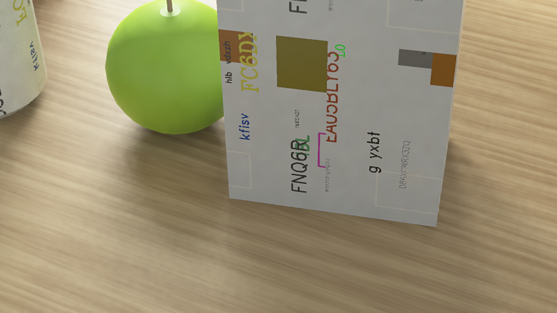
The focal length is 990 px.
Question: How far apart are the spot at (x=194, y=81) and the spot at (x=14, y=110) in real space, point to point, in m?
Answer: 0.105

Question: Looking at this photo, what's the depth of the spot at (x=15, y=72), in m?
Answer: 0.483

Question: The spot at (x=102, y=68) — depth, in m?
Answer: 0.531

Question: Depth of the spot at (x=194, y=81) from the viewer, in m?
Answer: 0.448

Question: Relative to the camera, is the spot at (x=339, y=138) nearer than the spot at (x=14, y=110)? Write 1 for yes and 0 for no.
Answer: 1

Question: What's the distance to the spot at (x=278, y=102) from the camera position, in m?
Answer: 0.408

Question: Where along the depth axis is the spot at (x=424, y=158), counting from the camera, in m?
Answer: 0.410

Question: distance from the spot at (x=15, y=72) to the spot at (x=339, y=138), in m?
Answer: 0.173

